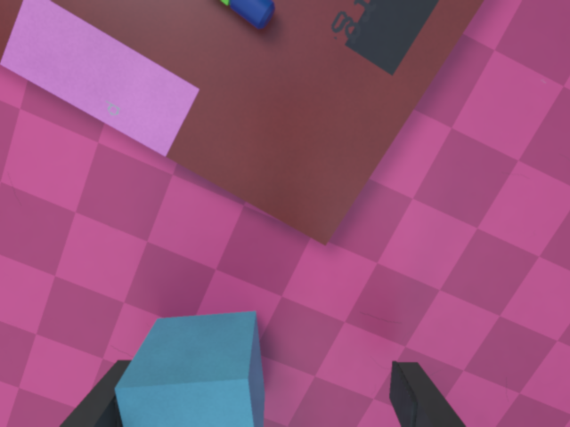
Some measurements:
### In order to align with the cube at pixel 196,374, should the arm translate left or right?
Left.

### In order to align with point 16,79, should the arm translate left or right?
Left.

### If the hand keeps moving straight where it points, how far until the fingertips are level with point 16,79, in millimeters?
Approx. 11 mm.

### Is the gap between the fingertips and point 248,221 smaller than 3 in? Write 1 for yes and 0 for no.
1

